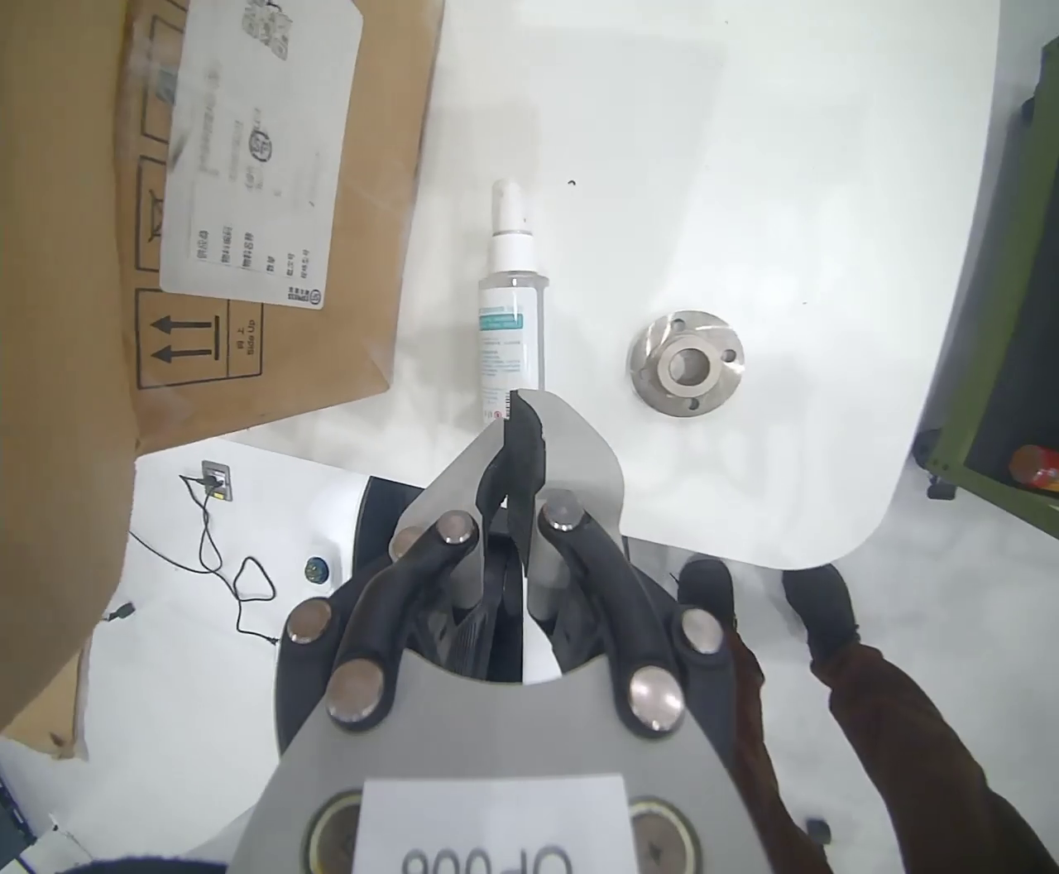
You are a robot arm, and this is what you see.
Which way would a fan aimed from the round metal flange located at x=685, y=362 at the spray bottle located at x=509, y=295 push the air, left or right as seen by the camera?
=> left
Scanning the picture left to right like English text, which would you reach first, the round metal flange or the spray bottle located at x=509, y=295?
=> the spray bottle
